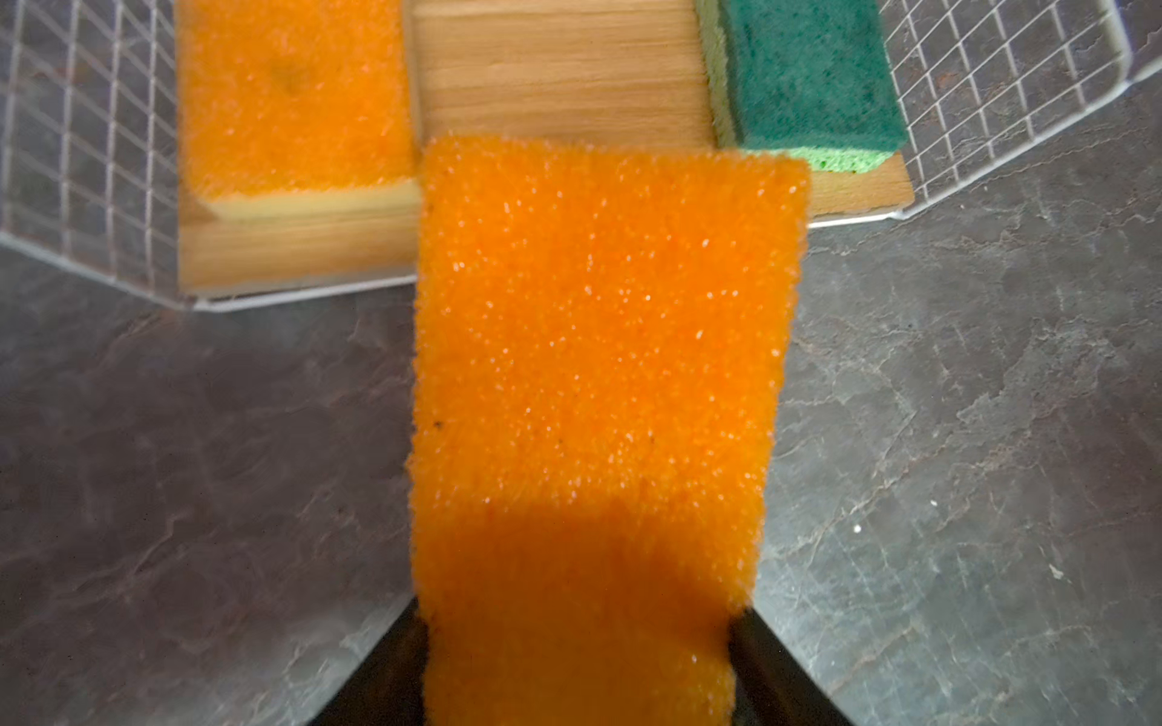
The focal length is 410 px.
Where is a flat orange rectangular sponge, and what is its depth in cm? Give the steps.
Pixel: (598, 345)
Edge pixels: (415, 428), (772, 447)
Apparent size = sqrt((772 - 415)^2 + (447 - 428)^2) = 358 px
Physical size: about 6.5 cm
Depth = focal length * physical size / apparent size = 410 * 6.5 / 358 = 7.4 cm
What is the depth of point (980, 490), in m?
0.179
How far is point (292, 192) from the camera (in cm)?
13.2
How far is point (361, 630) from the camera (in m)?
0.141
